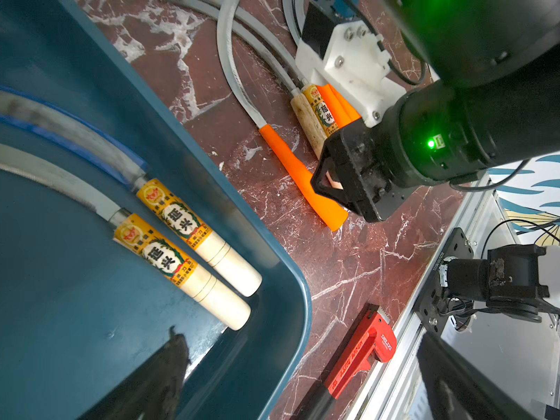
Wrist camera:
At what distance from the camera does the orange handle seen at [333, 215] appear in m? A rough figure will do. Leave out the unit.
0.29
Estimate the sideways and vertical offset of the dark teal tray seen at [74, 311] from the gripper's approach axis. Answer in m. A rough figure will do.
0.17 to the left; 0.05 down
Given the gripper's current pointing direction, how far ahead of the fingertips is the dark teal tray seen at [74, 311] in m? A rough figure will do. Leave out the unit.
0.06
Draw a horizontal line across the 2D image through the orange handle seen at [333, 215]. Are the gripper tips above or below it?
below
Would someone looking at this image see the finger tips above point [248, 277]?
no
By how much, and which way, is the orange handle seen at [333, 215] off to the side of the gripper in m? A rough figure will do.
0.04 to the right
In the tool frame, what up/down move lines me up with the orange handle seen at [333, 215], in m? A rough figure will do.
0.05 down
